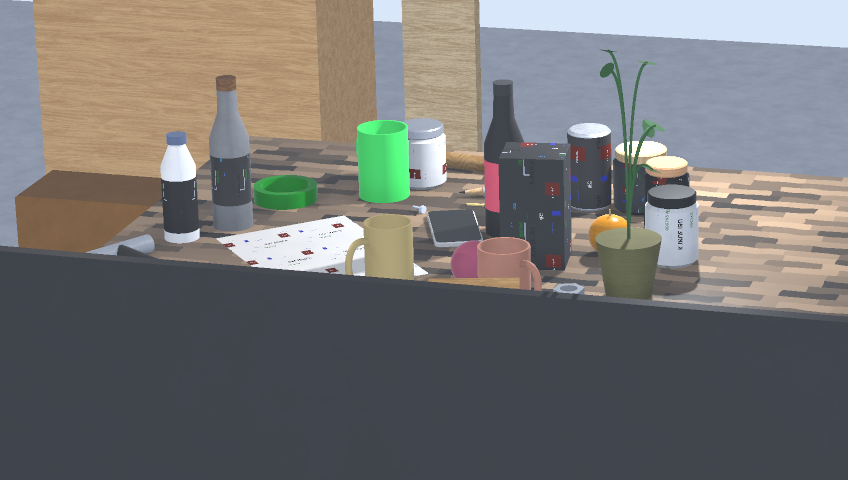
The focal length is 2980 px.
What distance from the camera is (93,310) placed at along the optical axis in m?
3.942

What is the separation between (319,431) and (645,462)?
0.438 m

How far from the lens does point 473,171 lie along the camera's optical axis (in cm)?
469.9

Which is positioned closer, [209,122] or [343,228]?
[343,228]

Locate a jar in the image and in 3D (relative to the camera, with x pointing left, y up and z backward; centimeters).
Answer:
(674,223), at (-35.5, 2.3, -422.2)

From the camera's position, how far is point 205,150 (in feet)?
24.498

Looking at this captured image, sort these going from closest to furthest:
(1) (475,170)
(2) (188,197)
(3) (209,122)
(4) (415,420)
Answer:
(4) (415,420), (2) (188,197), (1) (475,170), (3) (209,122)

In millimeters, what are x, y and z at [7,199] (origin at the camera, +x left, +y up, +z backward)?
(1067, 104, -7622)

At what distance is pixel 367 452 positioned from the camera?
388.4 centimetres

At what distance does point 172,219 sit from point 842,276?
98.8 cm

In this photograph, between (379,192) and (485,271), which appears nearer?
(485,271)

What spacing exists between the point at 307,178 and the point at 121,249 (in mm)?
402

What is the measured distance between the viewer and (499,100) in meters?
4.341

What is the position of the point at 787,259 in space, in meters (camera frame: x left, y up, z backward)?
(-0.522, -0.028, -4.272)

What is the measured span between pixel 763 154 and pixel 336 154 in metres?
3.171

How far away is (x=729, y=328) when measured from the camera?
12.041ft

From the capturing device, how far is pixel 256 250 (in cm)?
437.3

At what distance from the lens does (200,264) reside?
3884mm
